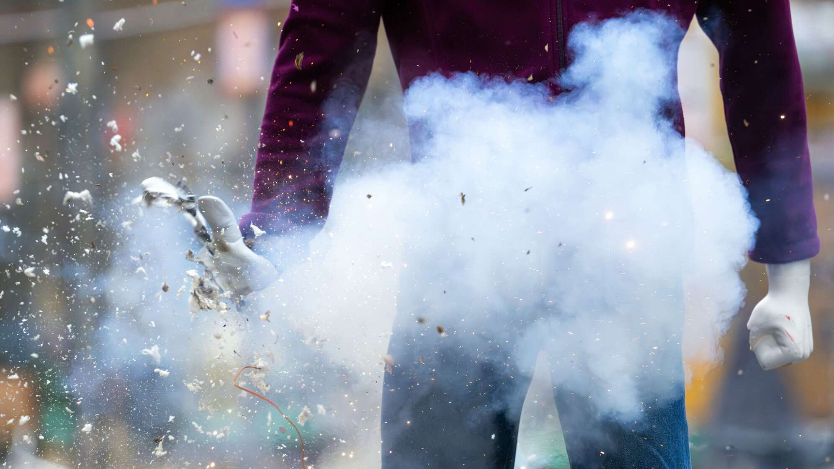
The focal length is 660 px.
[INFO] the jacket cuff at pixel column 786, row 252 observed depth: 35.3 inches
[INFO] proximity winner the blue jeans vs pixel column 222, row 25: the blue jeans
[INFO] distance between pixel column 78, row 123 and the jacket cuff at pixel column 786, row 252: 42.2 inches
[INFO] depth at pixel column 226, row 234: 35.4 inches
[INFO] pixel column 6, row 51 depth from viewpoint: 42.6 inches
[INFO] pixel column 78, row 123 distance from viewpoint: 41.4 inches
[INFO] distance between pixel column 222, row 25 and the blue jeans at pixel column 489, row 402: 26.9 inches
